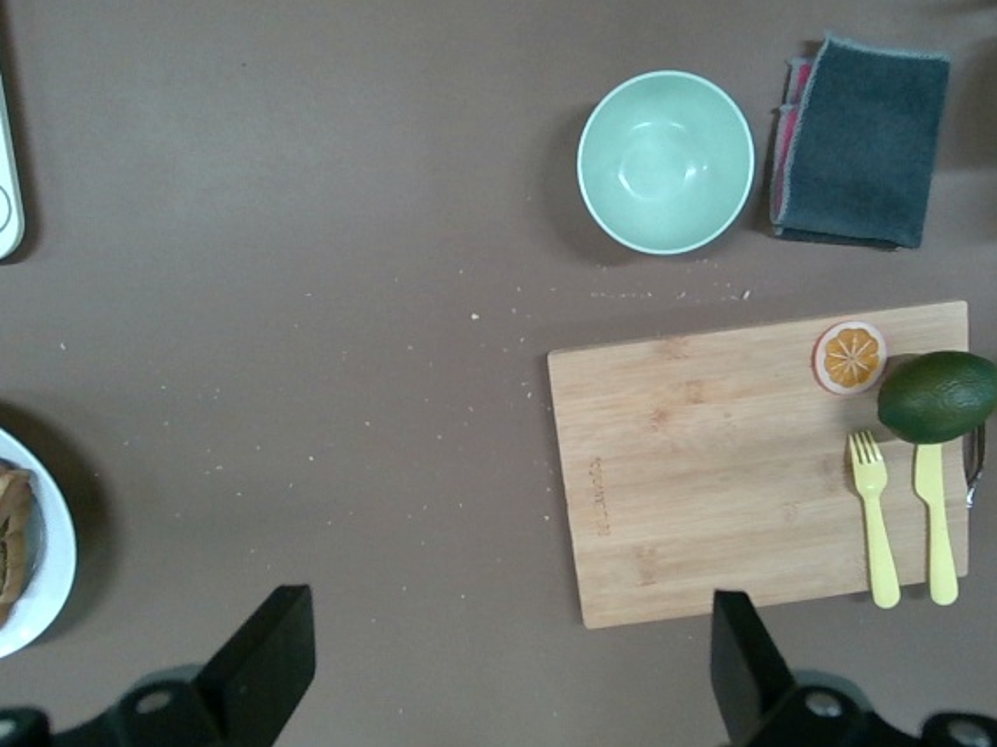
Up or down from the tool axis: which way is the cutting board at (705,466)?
Down.

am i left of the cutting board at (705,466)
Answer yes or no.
Yes.

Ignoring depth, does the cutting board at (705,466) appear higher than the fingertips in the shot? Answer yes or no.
Yes.

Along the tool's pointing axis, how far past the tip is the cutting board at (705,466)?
About 36.8 cm.

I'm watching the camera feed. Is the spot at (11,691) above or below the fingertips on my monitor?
Below.

